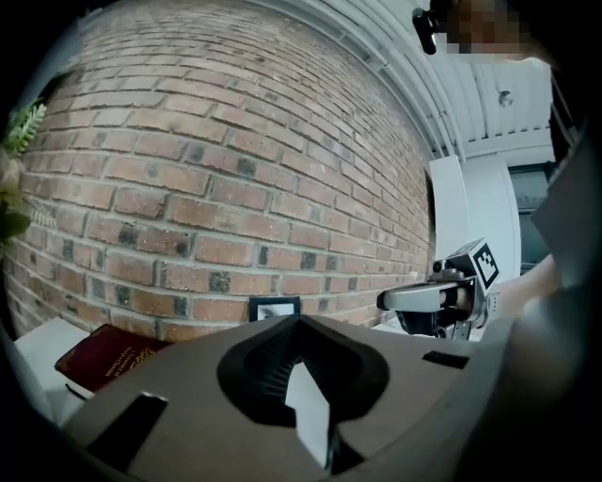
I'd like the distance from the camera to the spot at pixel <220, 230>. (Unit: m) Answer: About 0.246 metres from the camera.
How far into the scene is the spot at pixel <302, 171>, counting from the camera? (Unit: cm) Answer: About 33.3 centimetres.
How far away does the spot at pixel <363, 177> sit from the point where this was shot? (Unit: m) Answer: Somewhere near 0.460 metres.
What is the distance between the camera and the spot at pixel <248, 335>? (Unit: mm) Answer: It's 66 millimetres away.
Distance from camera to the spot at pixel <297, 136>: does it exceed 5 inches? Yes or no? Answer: yes
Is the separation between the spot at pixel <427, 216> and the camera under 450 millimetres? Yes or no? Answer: no
